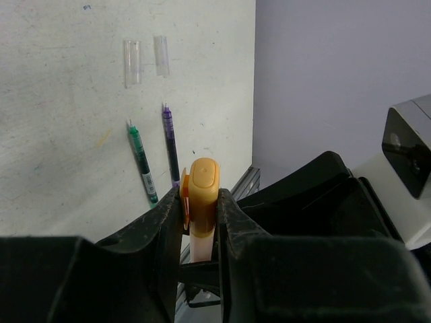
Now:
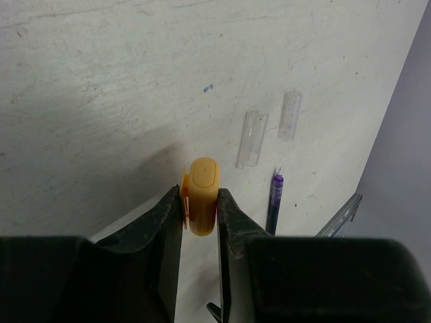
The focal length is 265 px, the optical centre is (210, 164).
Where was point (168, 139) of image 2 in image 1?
[60, 37]
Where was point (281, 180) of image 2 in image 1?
[168, 111]
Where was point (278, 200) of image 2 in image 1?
[171, 132]
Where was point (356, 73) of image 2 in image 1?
[213, 43]
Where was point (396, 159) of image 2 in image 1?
[272, 129]
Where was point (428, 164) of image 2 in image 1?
[293, 126]
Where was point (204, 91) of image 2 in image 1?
[84, 8]
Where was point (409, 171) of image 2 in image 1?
[283, 135]
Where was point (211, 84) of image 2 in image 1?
[88, 4]
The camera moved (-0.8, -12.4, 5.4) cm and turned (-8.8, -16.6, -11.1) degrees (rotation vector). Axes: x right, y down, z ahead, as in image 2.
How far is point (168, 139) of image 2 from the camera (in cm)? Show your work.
In image 1: (60, 37)
Lens distortion: small
Without the rotation = (60, 37) rotated by (8.8, 16.6, 11.1) degrees = (170, -21)
Parallax in y = -21 − 139 = -160 px
Pixels from centre = -21 − 164 = -185 px
Depth = (focal length × move down − pixels from centre × move ahead) ÷ parallax = (265 × (-12.4) − (-185) × 5.4) ÷ (-160) = (-3286 − (-999)) ÷ (-160) = -2287 ÷ (-160) = 14.3 cm
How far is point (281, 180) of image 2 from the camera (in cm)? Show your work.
In image 1: (168, 111)
Lens distortion: small
Without the rotation = (168, 111) rotated by (8.8, 16.6, 11.1) degrees = (261, 67)
Parallax in y = 67 − 180 = -113 px
Pixels from centre = 67 − 164 = -97 px
Depth = (focal length × move down − pixels from centre × move ahead) ÷ parallax = (265 × (-12.4) − (-97) × 5.4) ÷ (-113) = (-3286 − (-523.8)) ÷ (-113) = -2762.2 ÷ (-113) = 24.4 cm
